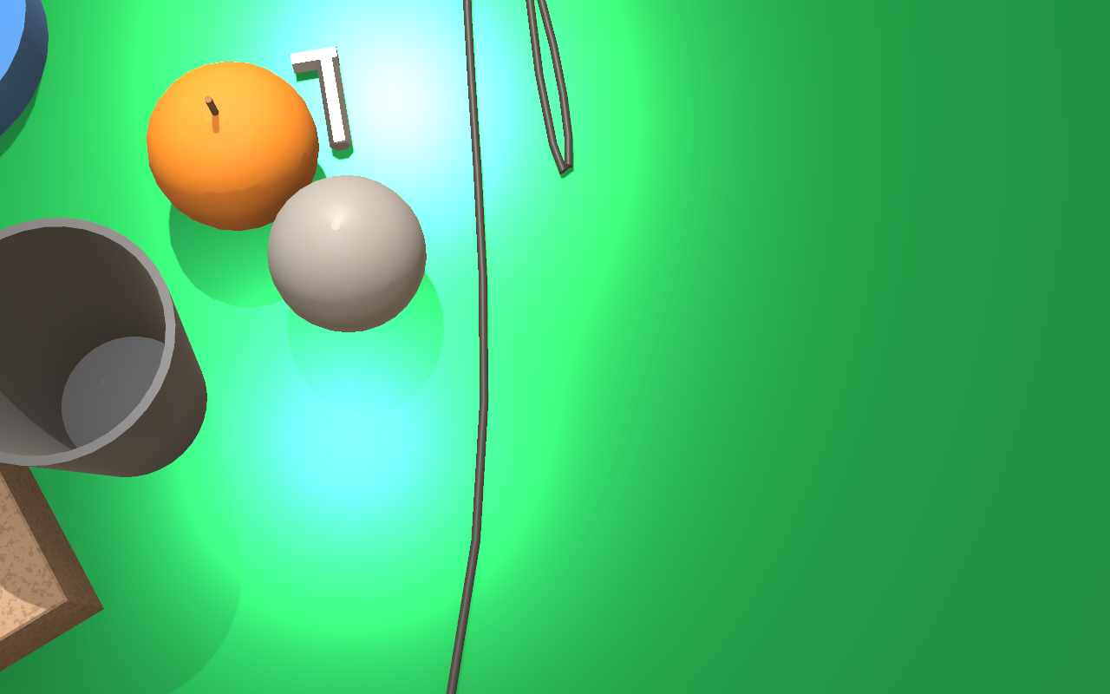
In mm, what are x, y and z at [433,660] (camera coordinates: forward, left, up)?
(457, 43, -111)

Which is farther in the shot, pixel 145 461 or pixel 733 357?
pixel 733 357

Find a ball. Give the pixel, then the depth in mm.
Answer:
(347, 253), 440 mm

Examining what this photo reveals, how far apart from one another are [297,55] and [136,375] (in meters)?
0.141

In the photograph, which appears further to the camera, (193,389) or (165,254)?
(165,254)

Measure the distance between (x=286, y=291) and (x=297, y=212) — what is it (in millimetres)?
28

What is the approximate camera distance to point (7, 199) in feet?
1.649

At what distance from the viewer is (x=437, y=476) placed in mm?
475

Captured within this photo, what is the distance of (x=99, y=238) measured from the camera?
40.9cm

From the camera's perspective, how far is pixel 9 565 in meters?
0.427

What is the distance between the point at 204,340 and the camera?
1.601 ft

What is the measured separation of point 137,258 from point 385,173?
0.128 m

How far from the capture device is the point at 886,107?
0.517 meters

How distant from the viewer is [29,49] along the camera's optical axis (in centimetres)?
50.2

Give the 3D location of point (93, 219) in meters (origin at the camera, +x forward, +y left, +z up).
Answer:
(0.501, 0.179, 0.050)

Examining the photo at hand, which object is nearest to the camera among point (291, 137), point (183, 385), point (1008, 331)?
point (183, 385)

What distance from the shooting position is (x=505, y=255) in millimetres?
498

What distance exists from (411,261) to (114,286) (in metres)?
0.102
